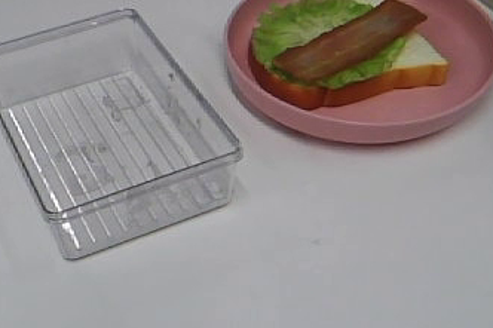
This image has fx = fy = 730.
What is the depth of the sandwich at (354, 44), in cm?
56.6
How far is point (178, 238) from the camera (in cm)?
48.2
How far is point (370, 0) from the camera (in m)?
0.616
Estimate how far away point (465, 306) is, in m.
0.437
